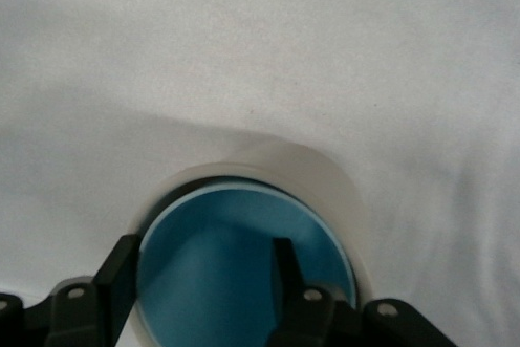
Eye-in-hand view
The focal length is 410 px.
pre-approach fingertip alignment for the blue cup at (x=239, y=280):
1.4 cm right / 0.8 cm down
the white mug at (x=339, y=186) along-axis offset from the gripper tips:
5.5 cm
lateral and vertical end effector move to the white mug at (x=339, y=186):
6.8 cm right / 2.0 cm up
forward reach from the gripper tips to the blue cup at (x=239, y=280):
0.7 cm
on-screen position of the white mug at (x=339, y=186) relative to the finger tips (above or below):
above
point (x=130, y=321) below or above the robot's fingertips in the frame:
below
